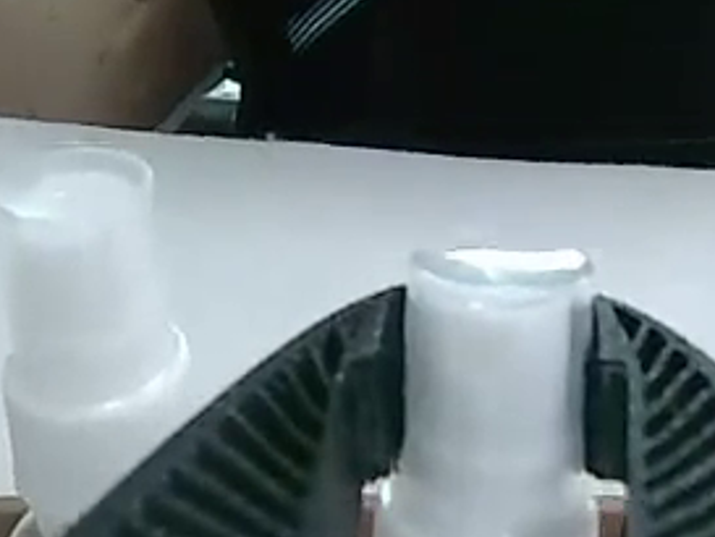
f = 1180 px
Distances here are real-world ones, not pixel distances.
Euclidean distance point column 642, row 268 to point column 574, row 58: 209mm
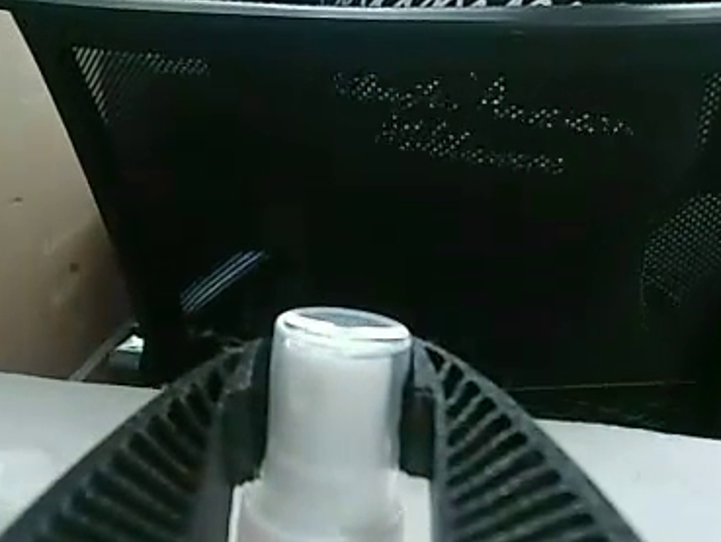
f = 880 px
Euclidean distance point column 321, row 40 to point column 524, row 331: 245mm
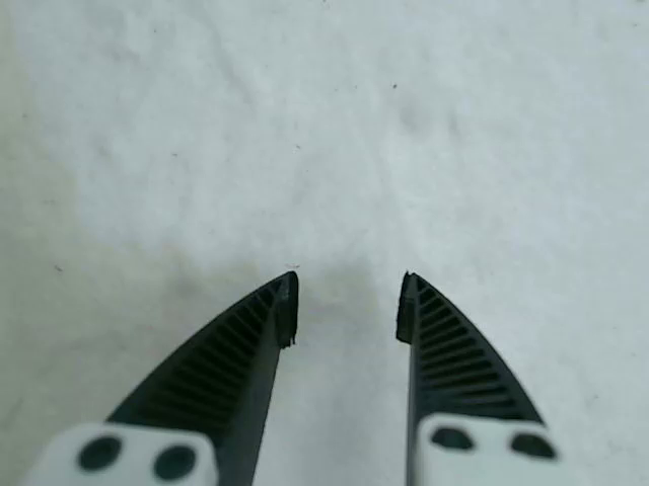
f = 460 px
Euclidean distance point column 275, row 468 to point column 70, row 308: 82mm
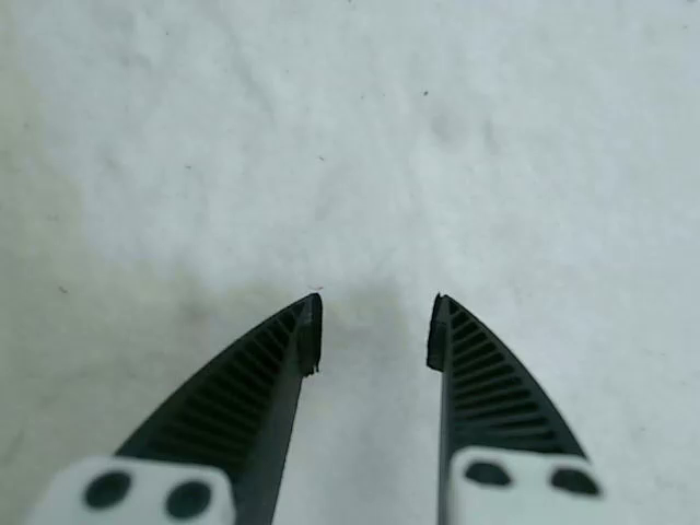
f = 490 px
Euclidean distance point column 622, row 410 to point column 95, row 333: 170mm
